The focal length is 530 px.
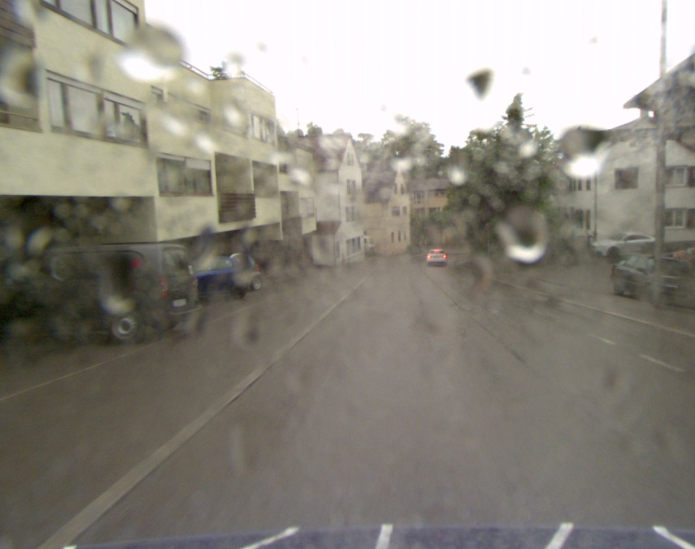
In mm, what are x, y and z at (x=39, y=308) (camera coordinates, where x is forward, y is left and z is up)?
(9974, 5425, -590)

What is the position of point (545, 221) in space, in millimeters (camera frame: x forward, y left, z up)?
(32383, -12595, 3359)

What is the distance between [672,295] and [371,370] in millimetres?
8870

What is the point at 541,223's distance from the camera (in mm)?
31949

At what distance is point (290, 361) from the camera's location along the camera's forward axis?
27.9ft

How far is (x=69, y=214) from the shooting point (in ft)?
52.6

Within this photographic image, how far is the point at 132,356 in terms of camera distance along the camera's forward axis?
30.9 ft

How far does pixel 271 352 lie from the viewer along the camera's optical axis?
9.18 metres

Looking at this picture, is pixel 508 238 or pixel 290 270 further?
pixel 290 270

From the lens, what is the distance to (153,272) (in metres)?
9.91

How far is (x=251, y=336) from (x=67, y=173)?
5.64 m

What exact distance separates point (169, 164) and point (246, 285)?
4.68m

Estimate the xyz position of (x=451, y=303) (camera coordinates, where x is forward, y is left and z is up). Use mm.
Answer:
(16564, -3376, -923)

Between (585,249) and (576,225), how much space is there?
3397 mm

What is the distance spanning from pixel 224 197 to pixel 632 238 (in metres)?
24.5

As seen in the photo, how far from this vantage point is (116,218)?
16.1 m

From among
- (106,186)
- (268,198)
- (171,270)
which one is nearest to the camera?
(171,270)

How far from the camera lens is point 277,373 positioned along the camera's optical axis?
306 inches

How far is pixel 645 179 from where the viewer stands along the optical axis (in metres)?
31.2

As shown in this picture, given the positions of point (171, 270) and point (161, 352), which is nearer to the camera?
point (161, 352)

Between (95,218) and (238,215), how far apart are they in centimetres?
661

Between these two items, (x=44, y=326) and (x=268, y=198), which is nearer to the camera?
(x=44, y=326)

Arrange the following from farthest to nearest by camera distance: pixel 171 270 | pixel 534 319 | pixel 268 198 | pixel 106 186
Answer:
pixel 268 198 > pixel 106 186 > pixel 534 319 > pixel 171 270
